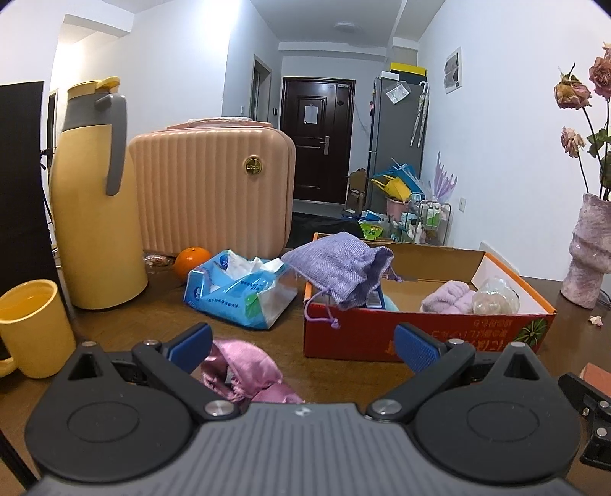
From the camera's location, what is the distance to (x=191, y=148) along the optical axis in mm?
410

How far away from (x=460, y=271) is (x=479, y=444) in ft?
1.67

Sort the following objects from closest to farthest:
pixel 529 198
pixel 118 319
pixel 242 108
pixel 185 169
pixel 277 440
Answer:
pixel 277 440
pixel 118 319
pixel 185 169
pixel 529 198
pixel 242 108

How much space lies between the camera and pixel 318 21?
9.166ft

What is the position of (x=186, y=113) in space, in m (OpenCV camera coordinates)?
(-1.151, -1.392, 2.382)

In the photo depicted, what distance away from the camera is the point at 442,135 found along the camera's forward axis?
2.07m

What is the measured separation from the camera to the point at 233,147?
0.41 m

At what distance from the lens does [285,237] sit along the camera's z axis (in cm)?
49.7

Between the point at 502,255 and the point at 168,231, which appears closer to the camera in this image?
the point at 168,231

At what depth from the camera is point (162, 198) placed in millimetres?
446

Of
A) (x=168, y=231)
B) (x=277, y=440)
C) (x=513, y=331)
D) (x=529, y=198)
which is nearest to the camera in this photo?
(x=277, y=440)

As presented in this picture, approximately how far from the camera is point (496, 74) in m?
1.07

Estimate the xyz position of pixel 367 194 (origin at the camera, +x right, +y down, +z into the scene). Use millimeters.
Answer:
(691, -667, 3020)

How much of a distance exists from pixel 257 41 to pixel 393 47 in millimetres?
1727

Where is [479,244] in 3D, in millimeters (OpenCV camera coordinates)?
(995, -62, 1410)

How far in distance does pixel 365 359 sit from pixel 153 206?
0.42m

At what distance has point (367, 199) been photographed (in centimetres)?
304.0

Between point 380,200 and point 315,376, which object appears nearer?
point 315,376

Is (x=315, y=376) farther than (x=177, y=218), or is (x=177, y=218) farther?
(x=177, y=218)

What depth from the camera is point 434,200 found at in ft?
6.93

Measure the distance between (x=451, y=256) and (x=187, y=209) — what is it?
0.47 m

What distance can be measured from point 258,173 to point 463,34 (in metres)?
2.16

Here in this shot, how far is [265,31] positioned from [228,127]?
380.3 cm
